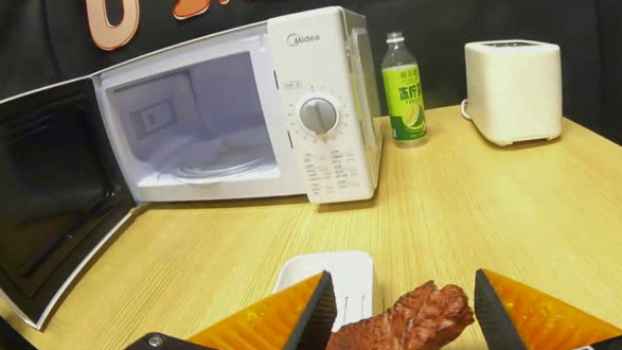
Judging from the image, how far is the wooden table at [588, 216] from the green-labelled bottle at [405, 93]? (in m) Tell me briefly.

Straight line: 0.364 m.

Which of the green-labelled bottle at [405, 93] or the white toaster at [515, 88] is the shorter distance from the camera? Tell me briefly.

That's the white toaster.

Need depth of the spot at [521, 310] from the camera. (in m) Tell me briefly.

0.096 m.

